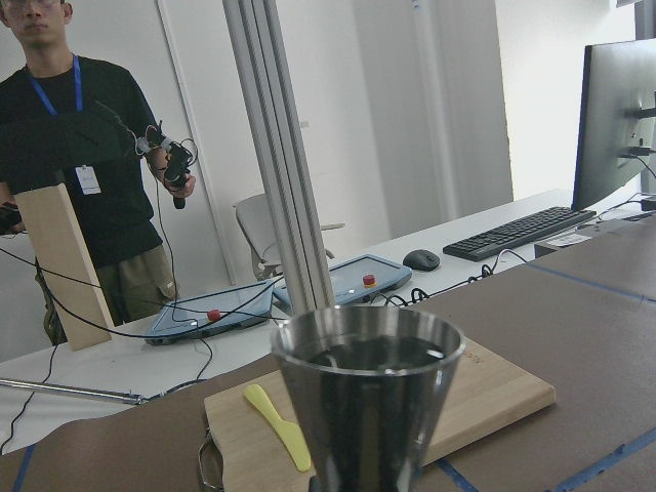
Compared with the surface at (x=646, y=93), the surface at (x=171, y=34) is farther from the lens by 126.3 centimeters.
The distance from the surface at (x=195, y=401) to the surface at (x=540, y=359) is 43.4 centimeters.
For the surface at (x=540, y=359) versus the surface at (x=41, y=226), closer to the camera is the surface at (x=540, y=359).
